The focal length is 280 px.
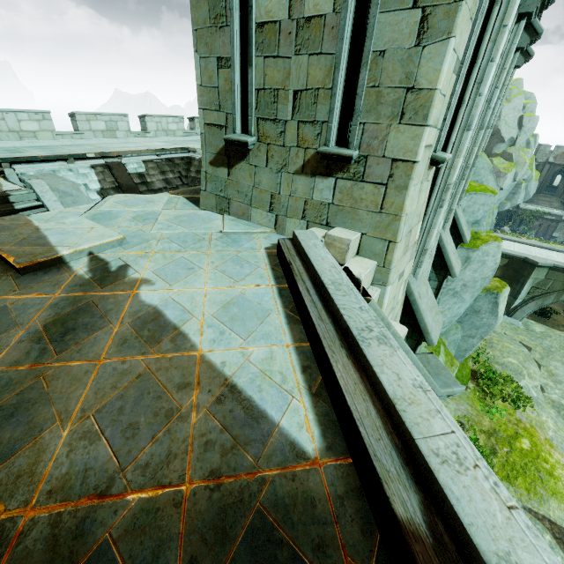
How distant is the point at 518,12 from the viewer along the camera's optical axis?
5.39 metres

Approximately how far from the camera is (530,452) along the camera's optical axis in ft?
38.1

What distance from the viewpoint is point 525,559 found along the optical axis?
101cm

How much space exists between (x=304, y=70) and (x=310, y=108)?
415 mm

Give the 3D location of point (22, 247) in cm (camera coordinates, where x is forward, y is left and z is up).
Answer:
(332, 305, 41)

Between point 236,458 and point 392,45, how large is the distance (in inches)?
151

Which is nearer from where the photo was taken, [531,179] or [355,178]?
[355,178]

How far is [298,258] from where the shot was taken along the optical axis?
323cm

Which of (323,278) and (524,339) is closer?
(323,278)

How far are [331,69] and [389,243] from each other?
2132mm

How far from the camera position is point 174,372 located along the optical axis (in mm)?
2051

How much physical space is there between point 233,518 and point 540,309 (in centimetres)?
2940

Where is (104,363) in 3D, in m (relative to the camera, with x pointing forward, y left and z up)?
(2.09, 1.32, -0.60)

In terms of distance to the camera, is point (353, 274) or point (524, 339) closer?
point (353, 274)

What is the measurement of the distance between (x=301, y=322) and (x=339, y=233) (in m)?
1.53

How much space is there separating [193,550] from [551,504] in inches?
599

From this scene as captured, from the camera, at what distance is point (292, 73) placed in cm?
349

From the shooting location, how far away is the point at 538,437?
12.3 metres

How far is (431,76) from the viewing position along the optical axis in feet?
9.02

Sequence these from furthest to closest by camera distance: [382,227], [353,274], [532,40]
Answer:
[532,40] > [382,227] > [353,274]

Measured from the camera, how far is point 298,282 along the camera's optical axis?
9.12ft

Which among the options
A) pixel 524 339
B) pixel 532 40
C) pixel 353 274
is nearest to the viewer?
pixel 353 274

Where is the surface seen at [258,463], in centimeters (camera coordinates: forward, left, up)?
(156, 13, -100)
